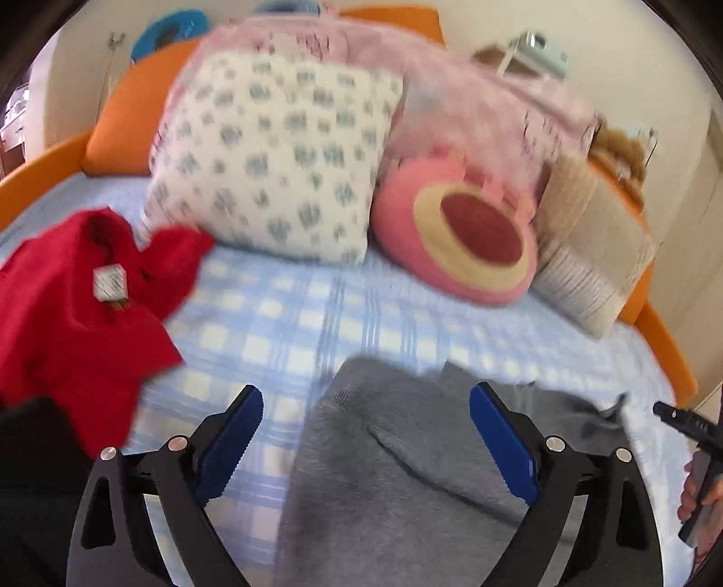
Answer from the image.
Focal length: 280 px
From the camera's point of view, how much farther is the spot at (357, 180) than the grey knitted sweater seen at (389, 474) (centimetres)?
19.5
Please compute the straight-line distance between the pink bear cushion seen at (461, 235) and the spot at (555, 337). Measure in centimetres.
32.2
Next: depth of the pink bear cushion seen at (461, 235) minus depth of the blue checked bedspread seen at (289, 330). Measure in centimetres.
10.4
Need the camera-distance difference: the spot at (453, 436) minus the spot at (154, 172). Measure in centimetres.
-7.6
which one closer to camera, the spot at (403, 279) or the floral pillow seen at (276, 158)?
floral pillow seen at (276, 158)
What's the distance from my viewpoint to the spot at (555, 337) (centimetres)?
49.4
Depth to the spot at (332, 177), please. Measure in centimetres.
37.2
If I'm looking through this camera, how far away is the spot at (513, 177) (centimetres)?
51.9
